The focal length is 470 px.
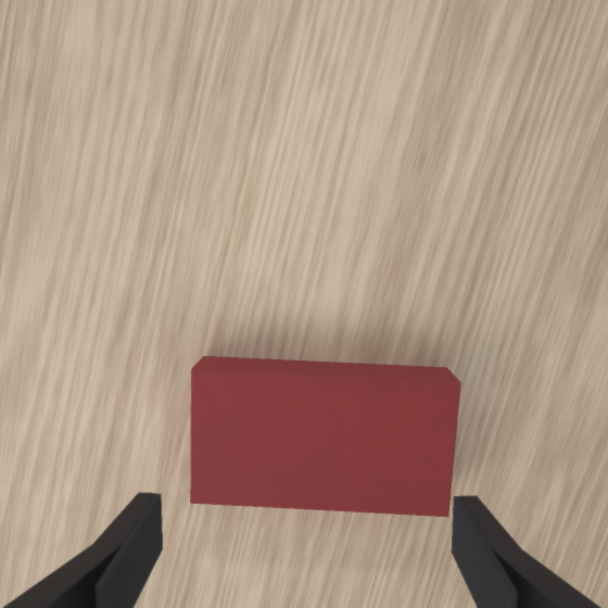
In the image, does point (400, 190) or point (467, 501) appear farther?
point (400, 190)

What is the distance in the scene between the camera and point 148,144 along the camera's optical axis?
188mm

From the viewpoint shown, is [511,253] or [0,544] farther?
[0,544]

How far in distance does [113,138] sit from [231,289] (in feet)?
0.25

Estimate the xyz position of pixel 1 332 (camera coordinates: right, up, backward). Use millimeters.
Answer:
(-129, -12, -200)

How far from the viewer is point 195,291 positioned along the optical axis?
0.642ft

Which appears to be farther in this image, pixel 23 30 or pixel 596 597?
pixel 596 597

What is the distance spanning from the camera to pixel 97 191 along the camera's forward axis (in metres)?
0.19

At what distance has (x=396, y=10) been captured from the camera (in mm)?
178

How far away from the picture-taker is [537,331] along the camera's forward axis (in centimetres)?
19.4

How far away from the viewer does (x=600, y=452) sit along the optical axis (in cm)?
20.1

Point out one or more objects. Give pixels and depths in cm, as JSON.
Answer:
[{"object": "box", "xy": [323, 435], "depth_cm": 18.0}]

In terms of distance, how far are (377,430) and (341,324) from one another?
0.147 feet

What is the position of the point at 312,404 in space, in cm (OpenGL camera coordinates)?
(0.3, -3.8, -17.9)

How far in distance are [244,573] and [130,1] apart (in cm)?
24.4

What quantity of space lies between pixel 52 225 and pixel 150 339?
2.40 inches

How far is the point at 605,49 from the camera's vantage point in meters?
0.18

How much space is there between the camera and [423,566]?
211 millimetres
